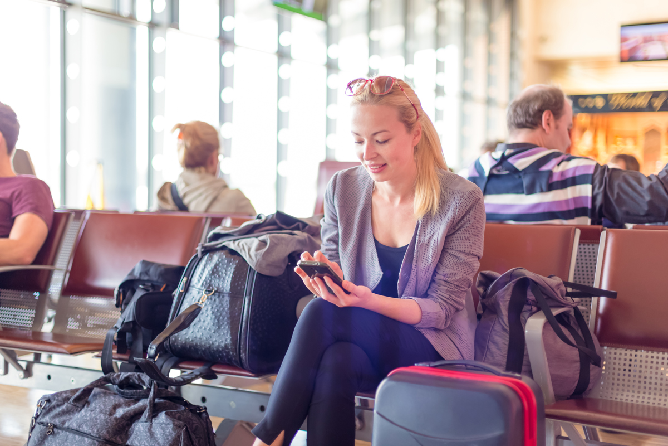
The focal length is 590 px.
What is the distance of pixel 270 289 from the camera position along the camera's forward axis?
1874mm

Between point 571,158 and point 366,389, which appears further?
point 571,158

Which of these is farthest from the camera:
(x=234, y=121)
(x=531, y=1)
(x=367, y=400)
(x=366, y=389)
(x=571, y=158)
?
(x=531, y=1)

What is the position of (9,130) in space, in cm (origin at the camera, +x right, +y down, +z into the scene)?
(-142, -41, 259)

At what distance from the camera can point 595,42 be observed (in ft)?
39.3

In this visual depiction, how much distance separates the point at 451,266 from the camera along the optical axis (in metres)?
1.72

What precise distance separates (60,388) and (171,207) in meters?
1.50

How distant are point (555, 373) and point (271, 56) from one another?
623 cm

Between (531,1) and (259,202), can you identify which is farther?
(531,1)

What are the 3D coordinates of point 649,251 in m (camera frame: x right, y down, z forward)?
(0.96, 0.09, 1.80)

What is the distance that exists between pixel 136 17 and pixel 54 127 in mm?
1387

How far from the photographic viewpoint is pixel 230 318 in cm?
183

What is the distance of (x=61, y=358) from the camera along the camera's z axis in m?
2.69

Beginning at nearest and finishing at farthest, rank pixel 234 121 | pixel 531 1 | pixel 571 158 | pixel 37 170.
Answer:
pixel 571 158, pixel 37 170, pixel 234 121, pixel 531 1

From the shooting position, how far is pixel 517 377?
4.13 feet

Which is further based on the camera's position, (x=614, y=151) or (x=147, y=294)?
(x=614, y=151)

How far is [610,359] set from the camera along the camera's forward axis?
5.90ft

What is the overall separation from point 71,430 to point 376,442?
3.05ft

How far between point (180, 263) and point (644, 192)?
5.81 feet

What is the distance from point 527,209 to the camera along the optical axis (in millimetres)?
2336

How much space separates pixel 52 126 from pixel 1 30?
2.92ft

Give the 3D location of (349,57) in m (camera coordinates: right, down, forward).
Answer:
(0.21, -2.31, 8.30)

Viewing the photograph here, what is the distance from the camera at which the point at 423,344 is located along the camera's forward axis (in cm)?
164
